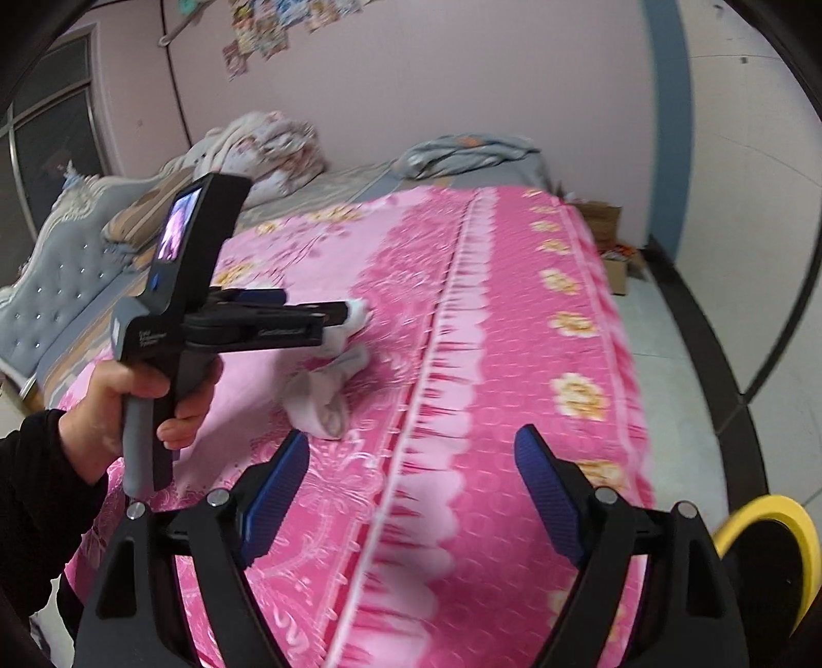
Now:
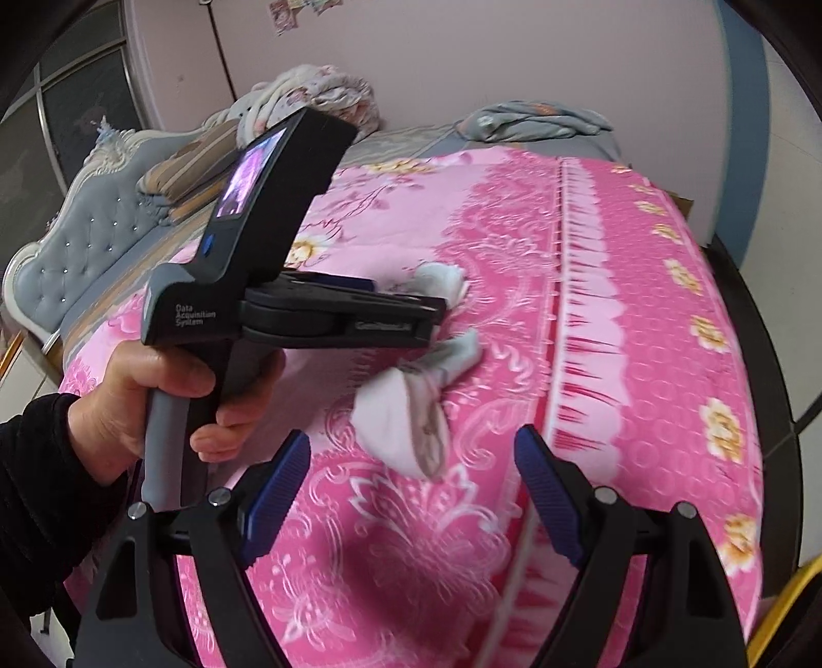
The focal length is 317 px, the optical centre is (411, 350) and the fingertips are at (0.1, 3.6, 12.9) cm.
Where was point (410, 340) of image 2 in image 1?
[304, 340]
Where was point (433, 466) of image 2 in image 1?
[334, 431]
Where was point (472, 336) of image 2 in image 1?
[367, 347]
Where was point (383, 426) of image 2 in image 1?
[299, 407]
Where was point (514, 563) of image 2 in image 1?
[387, 487]
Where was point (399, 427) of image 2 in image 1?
[309, 406]
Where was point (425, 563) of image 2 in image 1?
[331, 491]
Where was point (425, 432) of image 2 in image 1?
[328, 409]
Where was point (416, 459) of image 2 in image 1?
[321, 426]
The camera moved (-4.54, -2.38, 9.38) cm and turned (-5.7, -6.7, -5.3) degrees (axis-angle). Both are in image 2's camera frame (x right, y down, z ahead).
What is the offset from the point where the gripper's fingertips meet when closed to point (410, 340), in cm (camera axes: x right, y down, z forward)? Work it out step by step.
Same point in image 1: (304, 340)
Lens distortion: too large to triangulate
Estimated depth ≈ 14.5 cm
Right of the camera = (x − centre x) × depth / focal length = (410 − 411) × 14.5 / 317 = 0.0 cm
Down from the camera = (y − centre y) × depth / focal length = (340 − 350) × 14.5 / 317 = -0.5 cm
From the fingertips = (right, down, depth) − fingertips = (0.0, -0.5, 14.5) − (0.1, 3.6, 12.9) = (-0.1, -4.1, 1.6) cm
Would closing now pinch that exact spot? no
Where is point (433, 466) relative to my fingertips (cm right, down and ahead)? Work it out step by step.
Same point in image 1: (334, 431)
Lens distortion: small
Without the rotation = (334, 431) rotated by (5.7, 6.7, 5.3) degrees = (368, 391)
Parallax in y = 391 − 466 = -75 px
Pixels from centre = 391 − 350 = 41 px
Depth = (focal length × move down − pixels from centre × move ahead) / parallax = (317 × (-2.38) − 41 × 9.38) / (-75) = (-754.46 − 384.58) / (-75) = -1139.04 / (-75) = 15.2 cm
Right of the camera ≈ 1.1 cm
Down from the camera ≈ 5.9 cm
From the fingertips = (right, down, depth) − fingertips = (1.1, 5.9, 15.2) − (0.1, 3.6, 12.9) = (1.0, 2.3, 2.3) cm
Would closing now pinch that exact spot? no
